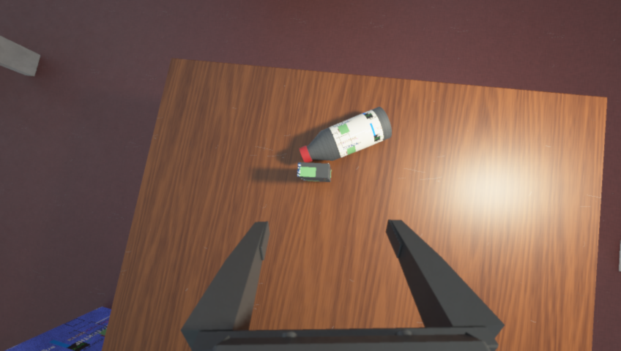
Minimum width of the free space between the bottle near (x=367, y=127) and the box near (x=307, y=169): 6 mm
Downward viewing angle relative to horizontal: 80 degrees
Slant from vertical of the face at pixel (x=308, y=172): 90 degrees
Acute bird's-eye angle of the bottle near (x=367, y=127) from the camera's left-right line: 21 degrees
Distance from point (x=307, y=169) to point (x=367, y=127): 120 mm
